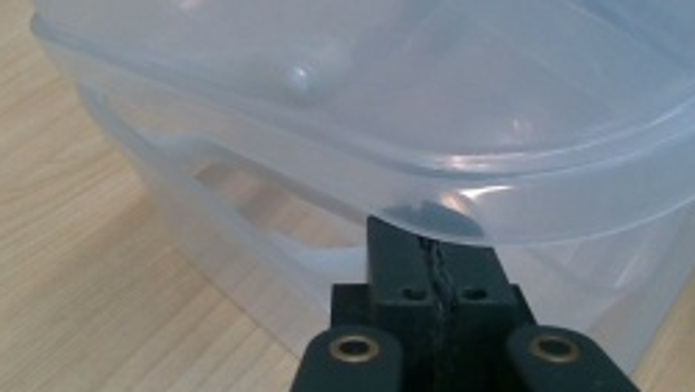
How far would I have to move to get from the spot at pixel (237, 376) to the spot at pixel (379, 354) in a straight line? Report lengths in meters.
about 0.183 meters
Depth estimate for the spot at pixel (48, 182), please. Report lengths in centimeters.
about 28.5 centimeters
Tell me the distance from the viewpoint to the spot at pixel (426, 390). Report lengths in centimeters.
about 8.1 centimeters
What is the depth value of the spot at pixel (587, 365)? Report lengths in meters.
about 0.068 meters
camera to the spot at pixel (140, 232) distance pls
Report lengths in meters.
about 0.273 meters
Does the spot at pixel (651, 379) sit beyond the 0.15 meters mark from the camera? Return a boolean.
true
